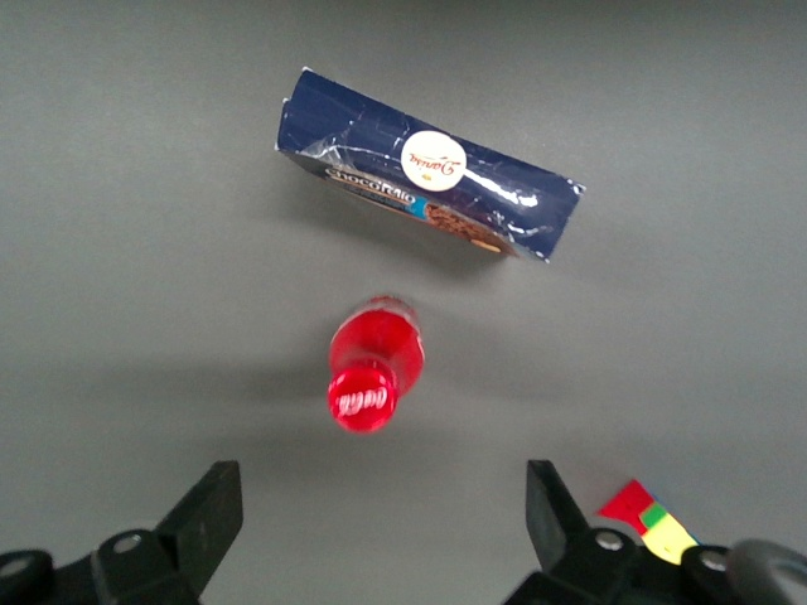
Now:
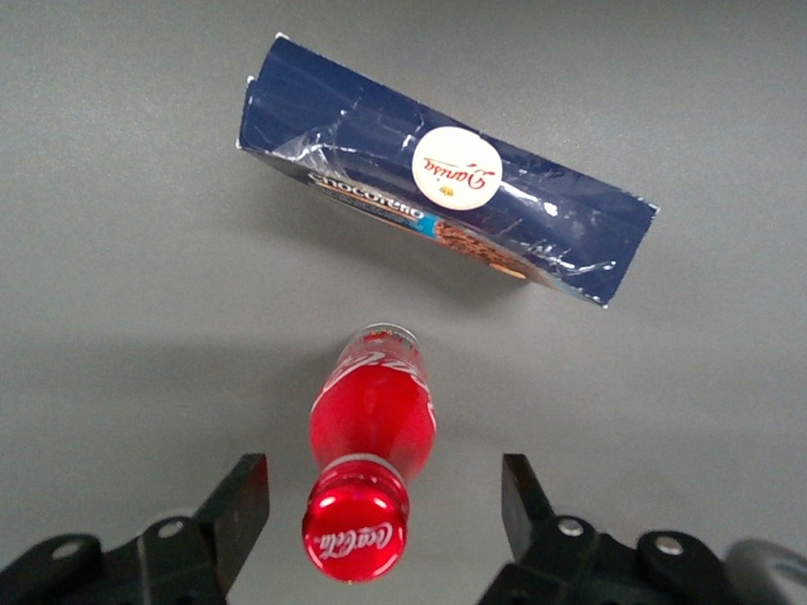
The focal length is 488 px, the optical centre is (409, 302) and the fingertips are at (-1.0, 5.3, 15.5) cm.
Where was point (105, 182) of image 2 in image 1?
[161, 181]
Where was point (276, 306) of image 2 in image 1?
[299, 280]
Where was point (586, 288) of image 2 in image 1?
[532, 246]
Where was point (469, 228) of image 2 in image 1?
[445, 205]
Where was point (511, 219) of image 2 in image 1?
[473, 197]
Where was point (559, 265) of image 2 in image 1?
[510, 230]
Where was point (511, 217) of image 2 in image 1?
[473, 195]
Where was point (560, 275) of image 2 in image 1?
[512, 237]
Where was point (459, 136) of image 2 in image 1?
[435, 137]
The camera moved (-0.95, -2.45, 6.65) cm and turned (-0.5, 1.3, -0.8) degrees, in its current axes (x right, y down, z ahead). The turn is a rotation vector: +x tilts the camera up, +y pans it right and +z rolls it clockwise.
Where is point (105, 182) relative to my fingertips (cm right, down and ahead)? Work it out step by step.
In image 1: (161, 181)
Lens distortion: small
Corrected for the turn = (161, 181) rotated by (0.5, -1.3, 0.8) degrees = (148, 171)
Shift in x = 148 - 105 = 43 px
Pixels from centre = 148 - 409 = -261 px
Depth = (focal length * move right - pixels from centre * move ahead) / shift = (488 * (-0.95) - (-261) * 6.65) / 43 = (-463.6 - (-1735.65)) / 43 = 1272.05 / 43 = 29.6 cm
Right of the camera ≈ -18.7 cm
Down from the camera ≈ -7.4 cm
From the fingertips = (right, down, depth) - fingertips = (-18.7, -7.4, 29.6) - (-1.0, 5.3, 15.5) = (-17.7, -12.7, 14.1) cm
Would closing now pinch that exact spot? no
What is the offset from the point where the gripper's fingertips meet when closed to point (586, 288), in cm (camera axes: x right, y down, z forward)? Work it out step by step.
In image 1: (532, 246)
Lens distortion: small
Corrected for the turn = (532, 246) rotated by (0.5, -1.3, 0.8) degrees = (521, 244)
Shift in x = 521 - 586 = -65 px
Pixels from centre = 521 - 409 = 112 px
Depth = (focal length * move right - pixels from centre * move ahead) / shift = (488 * (-0.95) - 112 * 6.65) / (-65) = (-463.6 - 744.8) / (-65) = -1208.4 / (-65) = 18.6 cm
Right of the camera = (x - centre x) * depth / focal length = (586 - 409) * 18.6 / 488 = 6.7 cm
Down from the camera = (y - centre y) * depth / focal length = (288 - 302) * 18.6 / 488 = -0.5 cm
From the fingertips = (right, down, depth) - fingertips = (6.7, -0.5, 18.6) - (-1.0, 5.3, 15.5) = (7.7, -5.8, 3.1) cm
Would closing now pinch that exact spot? no
